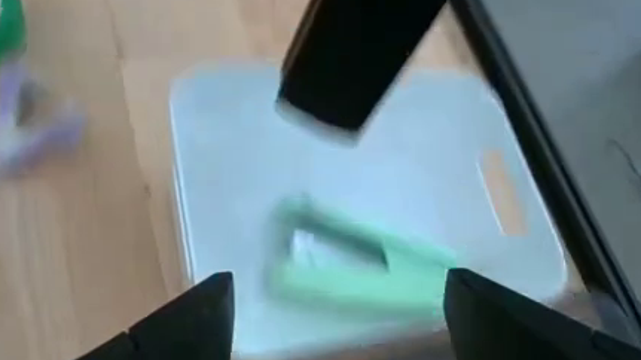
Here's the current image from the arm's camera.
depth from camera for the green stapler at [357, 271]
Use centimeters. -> 26.3 cm.
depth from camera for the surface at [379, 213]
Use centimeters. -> 29.7 cm.
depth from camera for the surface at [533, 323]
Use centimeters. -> 7.8 cm.
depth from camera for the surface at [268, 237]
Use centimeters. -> 28.4 cm.
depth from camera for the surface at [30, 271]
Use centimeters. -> 23.2 cm.
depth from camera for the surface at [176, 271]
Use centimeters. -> 26.0 cm.
